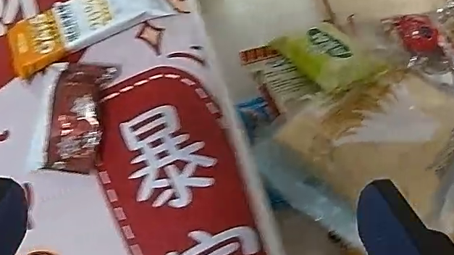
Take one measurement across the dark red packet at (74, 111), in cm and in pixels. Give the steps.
True size ≈ 7.8 cm
Endpoints: (60, 171), (86, 63)
Size in the image = √((86 − 60)² + (171 − 63)²) = 111 px
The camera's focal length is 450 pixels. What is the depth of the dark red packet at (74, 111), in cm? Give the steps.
Distance = focal length × true size ÷ size in the image = 450 × 7.8 ÷ 111 = 31.6 cm
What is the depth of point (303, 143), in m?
0.227
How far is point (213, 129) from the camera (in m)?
0.296
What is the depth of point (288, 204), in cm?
24.0
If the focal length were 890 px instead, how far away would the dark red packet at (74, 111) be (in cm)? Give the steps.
Distance = focal length × true size ÷ size in the image = 890 × 7.8 ÷ 111 = 62.5 cm
